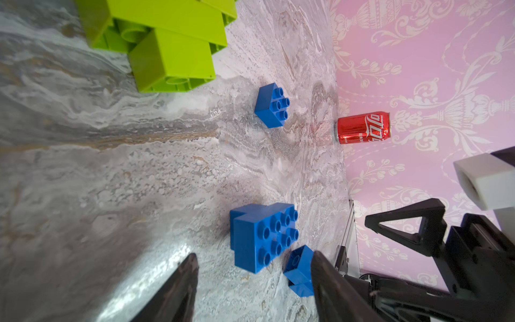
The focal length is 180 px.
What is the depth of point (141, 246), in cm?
10.0
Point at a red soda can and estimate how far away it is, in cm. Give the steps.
Position in the image: (363, 128)
Opposite edges: (361, 114), (364, 141)
Size in pixels = √((364 − 361)² + (141 − 114)²) = 27 px
Physical size ≈ 6.1 cm
Depth = focal length × physical size / size in pixels = 180 × 6.1 / 27 = 40.7 cm
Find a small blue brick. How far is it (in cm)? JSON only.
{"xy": [297, 272], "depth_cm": 21.2}
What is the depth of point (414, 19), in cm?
44.9
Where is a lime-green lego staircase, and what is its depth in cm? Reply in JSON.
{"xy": [170, 34], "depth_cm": 8.5}
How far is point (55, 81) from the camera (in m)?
0.076
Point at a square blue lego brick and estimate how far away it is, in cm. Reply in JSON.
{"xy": [272, 103], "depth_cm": 18.3}
